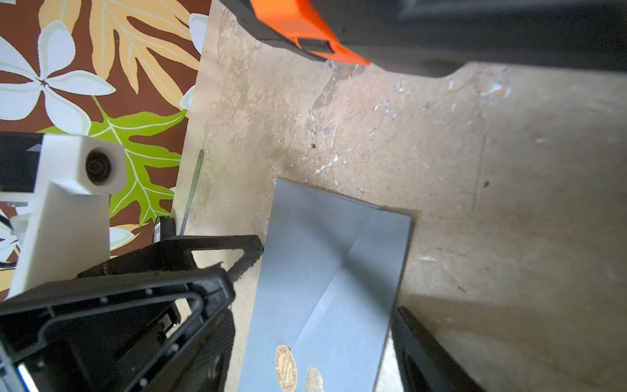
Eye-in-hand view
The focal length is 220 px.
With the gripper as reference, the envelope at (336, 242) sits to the right.
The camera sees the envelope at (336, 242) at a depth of 12.5 centimetres.
